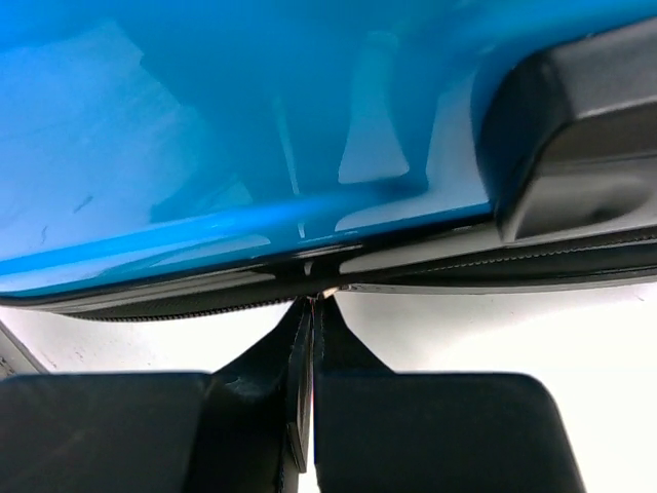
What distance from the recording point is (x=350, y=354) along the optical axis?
8.8cm

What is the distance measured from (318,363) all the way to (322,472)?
0.055m

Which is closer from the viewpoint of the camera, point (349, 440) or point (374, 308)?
point (349, 440)

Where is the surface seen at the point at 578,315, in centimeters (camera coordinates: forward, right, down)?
(19.5, 12.0, 3.2)

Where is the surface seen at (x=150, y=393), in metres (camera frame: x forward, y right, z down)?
(0.033, -0.015, 0.012)

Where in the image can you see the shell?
[205,133]

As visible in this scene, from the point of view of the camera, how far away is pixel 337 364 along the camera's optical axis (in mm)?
83

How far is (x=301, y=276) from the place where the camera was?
0.385 feet

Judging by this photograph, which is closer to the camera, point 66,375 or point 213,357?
point 66,375

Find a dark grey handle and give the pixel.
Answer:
(565, 133)

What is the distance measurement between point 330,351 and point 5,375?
24.9 cm

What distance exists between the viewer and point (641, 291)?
7.59 inches

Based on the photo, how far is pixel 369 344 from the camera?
0.209 metres

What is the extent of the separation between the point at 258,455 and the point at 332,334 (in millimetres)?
50

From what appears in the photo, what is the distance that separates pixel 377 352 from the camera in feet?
0.679

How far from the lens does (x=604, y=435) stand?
0.178 metres

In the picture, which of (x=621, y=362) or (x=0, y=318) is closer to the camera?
(x=621, y=362)

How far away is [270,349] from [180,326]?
15.5 cm

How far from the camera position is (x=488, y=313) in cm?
20.2
